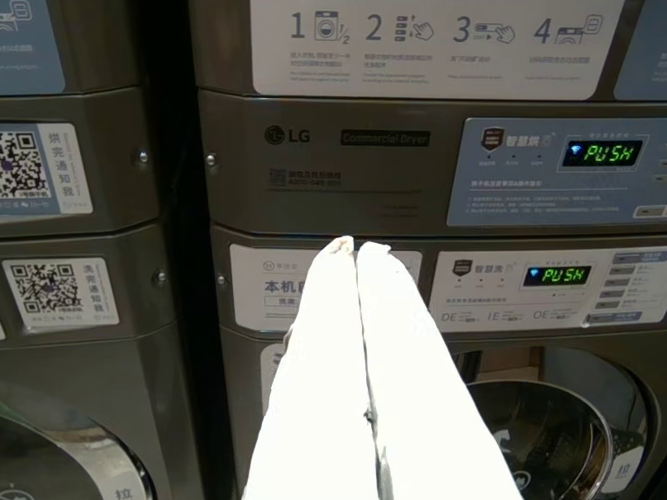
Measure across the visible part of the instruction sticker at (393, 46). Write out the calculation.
Actual size ≈ 28.3 cm
Edge pixels: (252, 46), (609, 46)
Apparent size = 609 - 252 = 357 px
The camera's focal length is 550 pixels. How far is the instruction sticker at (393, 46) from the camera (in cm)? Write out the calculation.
Distance from the camera = focal length × actual size / apparent size = 550 × 28.3 / 357 = 43.6 cm
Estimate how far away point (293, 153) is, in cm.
47.5
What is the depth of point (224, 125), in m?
0.471
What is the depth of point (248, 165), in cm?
48.4
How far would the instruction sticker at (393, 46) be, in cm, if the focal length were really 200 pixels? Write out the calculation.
Distance from the camera = focal length × actual size / apparent size = 200 × 28.3 / 357 = 15.9 cm
